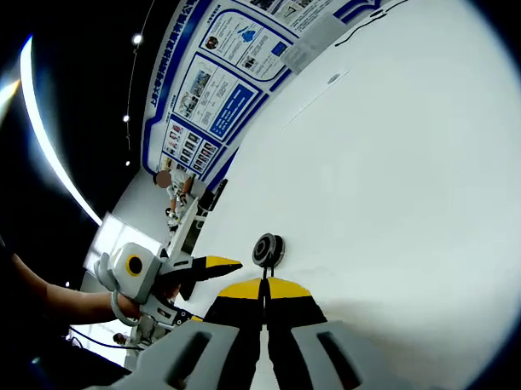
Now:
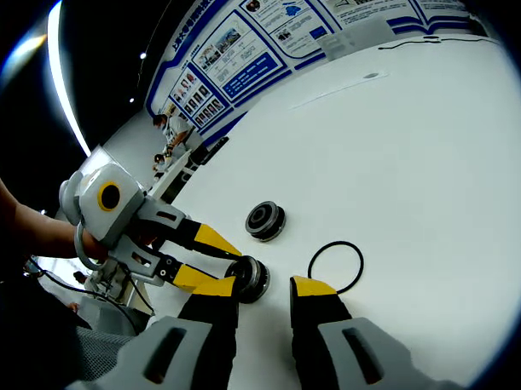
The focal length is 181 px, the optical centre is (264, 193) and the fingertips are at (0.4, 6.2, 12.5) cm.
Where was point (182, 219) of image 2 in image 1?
[192, 260]
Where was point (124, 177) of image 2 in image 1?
[142, 250]
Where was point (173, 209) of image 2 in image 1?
[186, 257]
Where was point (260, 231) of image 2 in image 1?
[264, 261]
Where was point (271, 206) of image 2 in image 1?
[269, 237]
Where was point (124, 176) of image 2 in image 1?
[141, 249]
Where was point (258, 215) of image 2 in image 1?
[260, 248]
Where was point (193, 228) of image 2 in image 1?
[203, 261]
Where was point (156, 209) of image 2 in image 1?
[172, 263]
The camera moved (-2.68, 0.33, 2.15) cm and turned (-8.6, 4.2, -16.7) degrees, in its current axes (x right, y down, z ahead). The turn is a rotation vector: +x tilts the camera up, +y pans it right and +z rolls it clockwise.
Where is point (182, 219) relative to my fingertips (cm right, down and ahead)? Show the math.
Same point in image 1: (192, 260)
Lens distortion: too large to triangulate
Depth ≈ 16.6 cm
Right of the camera ≈ -8.2 cm
Down from the camera ≈ 2.6 cm
From the fingertips = (right, down, depth) - fingertips = (-8.2, 2.6, 16.6) - (0.4, 6.2, 12.5) = (-8.6, -3.6, 4.1) cm
Between the fingers? no
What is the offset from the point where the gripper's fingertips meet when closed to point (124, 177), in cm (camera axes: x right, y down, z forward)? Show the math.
Same point in image 1: (142, 250)
Lens distortion: too large to triangulate
Depth ≈ 13.9 cm
Right of the camera ≈ -13.8 cm
Down from the camera ≈ -1.5 cm
From the fingertips = (right, down, depth) - fingertips = (-13.8, -1.5, 13.9) - (0.4, 6.2, 12.5) = (-14.2, -7.7, 1.4) cm
Between the fingers? no
